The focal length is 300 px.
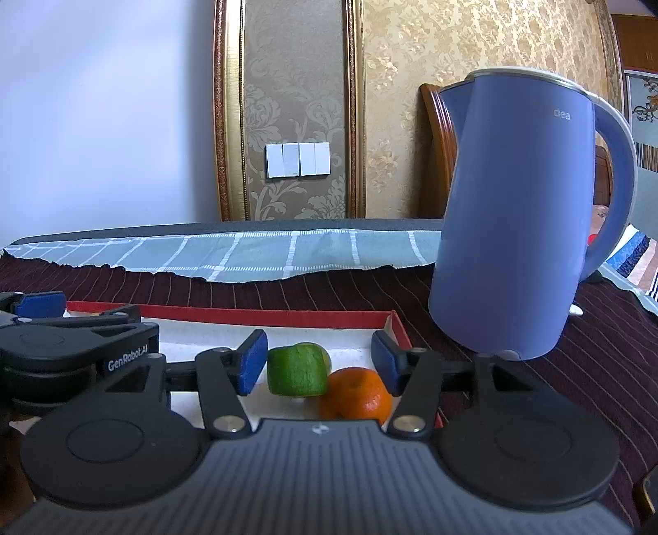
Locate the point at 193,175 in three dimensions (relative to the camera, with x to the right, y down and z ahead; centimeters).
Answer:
(-36.0, -24.5, 80.9)

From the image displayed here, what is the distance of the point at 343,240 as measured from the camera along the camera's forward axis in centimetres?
45.7

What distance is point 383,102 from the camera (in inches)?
33.69

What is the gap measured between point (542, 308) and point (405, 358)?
0.183 m

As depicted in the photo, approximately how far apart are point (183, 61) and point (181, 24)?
12.9 centimetres

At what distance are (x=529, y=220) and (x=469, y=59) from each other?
3.595 ft

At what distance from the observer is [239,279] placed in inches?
14.25

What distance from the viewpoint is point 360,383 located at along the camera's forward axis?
0.163m

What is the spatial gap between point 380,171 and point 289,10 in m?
0.575

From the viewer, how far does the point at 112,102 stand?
25.67 inches

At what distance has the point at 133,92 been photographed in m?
0.663

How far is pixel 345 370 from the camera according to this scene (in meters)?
0.174

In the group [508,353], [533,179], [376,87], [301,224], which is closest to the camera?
[533,179]

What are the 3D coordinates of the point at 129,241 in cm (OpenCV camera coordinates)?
(-34.4, -3.5, 48.3)

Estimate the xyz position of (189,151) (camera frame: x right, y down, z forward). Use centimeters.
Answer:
(-36.6, -31.0, 78.0)

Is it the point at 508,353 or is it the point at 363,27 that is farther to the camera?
the point at 363,27

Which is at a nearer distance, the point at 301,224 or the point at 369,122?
the point at 301,224

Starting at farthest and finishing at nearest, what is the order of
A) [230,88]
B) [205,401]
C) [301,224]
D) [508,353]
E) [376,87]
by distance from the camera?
1. [376,87]
2. [230,88]
3. [301,224]
4. [508,353]
5. [205,401]

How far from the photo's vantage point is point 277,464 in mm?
46

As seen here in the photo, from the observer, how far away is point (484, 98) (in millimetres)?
183

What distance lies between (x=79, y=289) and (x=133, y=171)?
572mm

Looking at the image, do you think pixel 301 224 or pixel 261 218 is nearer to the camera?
pixel 301 224

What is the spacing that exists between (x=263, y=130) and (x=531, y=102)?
693 mm
